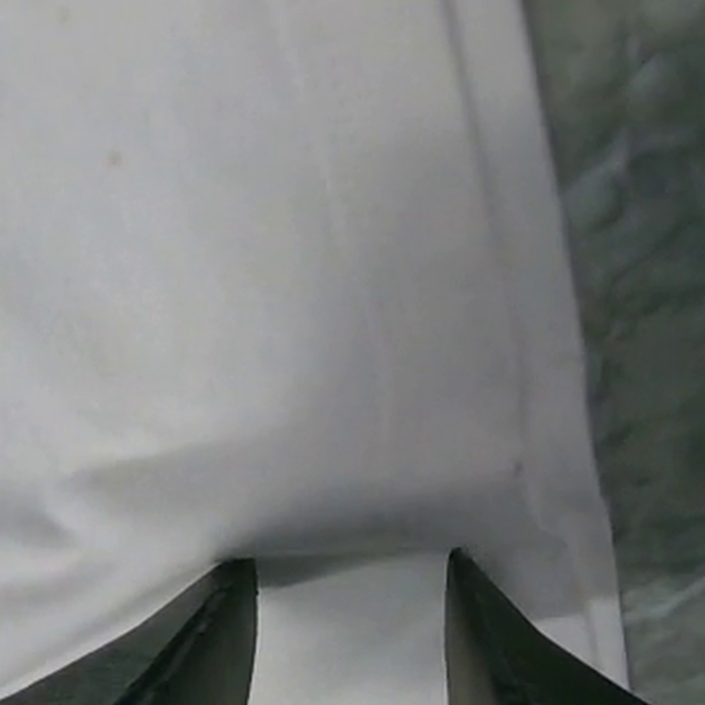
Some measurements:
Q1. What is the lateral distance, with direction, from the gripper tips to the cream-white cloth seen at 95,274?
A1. left 0.04 meters

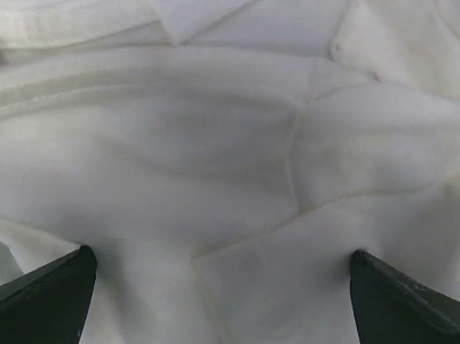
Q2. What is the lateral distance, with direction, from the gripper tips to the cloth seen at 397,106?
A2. right 0.05 meters

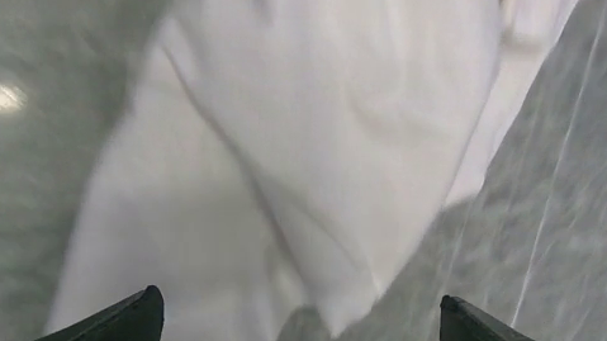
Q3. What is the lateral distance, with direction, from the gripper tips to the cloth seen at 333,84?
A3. right 0.01 meters

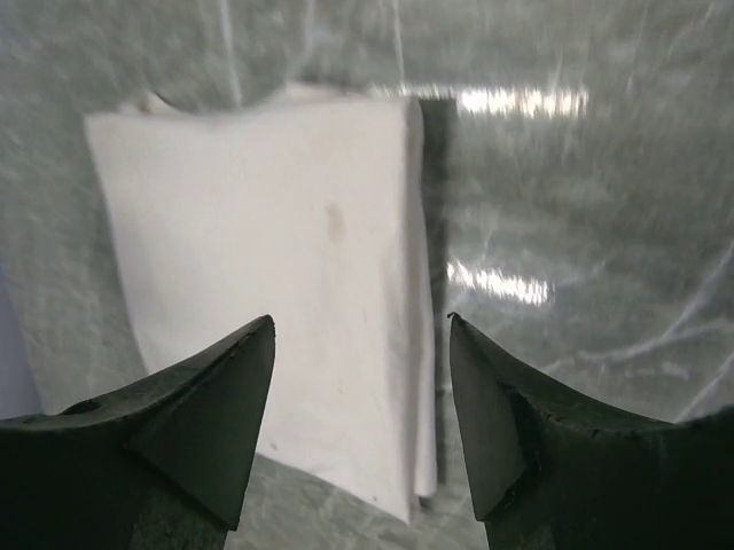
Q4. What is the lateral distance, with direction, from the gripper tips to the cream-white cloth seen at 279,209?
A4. left 0.05 meters

